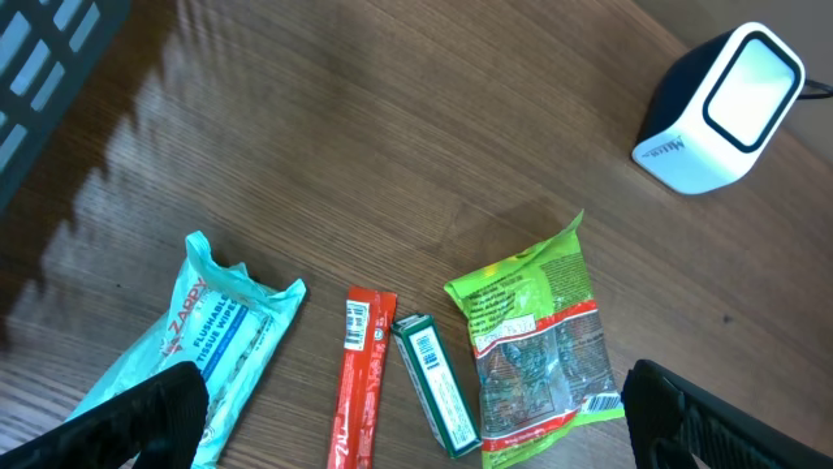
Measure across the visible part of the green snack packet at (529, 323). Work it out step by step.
True size: about 14.2 cm
Edges: (515, 255), (555, 441)
Apparent size = sqrt((555 - 515)^2 + (441 - 255)^2) = 190 px
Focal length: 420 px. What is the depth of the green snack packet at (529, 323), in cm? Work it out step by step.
Depth = focal length * true size / apparent size = 420 * 14.2 / 190 = 31.4 cm
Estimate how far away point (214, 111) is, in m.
0.282
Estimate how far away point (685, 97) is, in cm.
35.6
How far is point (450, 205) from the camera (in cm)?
33.4
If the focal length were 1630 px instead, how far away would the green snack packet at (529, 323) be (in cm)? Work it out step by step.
Depth = focal length * true size / apparent size = 1630 * 14.2 / 190 = 121.8 cm
